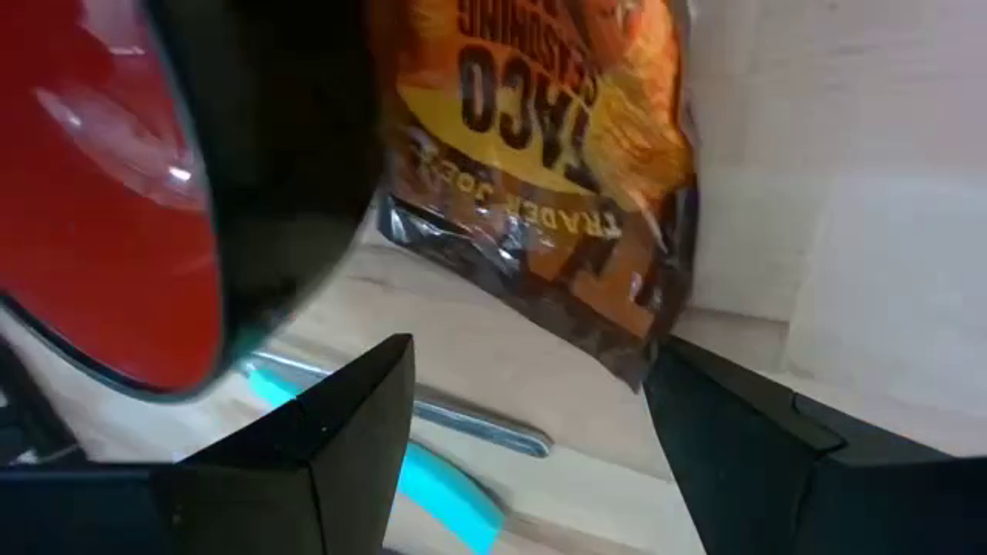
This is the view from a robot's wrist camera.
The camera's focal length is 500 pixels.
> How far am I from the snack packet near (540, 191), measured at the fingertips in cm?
roughly 3.6 centimetres
